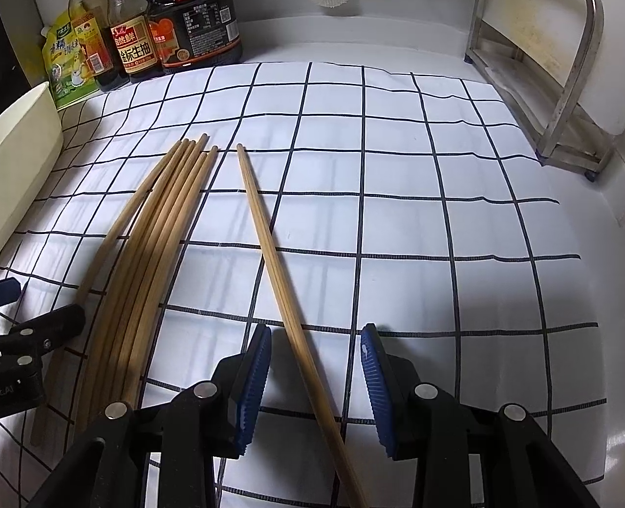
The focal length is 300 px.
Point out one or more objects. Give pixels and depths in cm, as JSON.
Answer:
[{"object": "single wooden chopstick", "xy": [280, 273], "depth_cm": 14.2}]

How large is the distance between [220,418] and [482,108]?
0.261 metres

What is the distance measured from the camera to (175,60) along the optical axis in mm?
254

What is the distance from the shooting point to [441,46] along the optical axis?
0.952 feet

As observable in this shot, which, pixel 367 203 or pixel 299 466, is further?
pixel 367 203

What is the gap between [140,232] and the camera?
0.161 m

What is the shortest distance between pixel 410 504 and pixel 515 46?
0.471 metres

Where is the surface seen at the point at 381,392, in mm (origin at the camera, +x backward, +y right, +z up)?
(-81, 21, -41)

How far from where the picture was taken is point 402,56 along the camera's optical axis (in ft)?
0.944

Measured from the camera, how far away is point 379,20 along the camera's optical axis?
0.280m

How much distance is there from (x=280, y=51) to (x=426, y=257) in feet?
1.035

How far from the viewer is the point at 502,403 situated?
0.096 meters

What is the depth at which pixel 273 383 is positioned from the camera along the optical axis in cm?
11.6

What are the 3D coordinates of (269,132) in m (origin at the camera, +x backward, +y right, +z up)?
(-0.202, -0.031, 0.087)

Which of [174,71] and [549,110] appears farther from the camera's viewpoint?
[174,71]

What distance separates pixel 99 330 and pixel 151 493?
0.283 feet

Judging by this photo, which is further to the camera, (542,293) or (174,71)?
(174,71)

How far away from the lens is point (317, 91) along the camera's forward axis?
215 mm
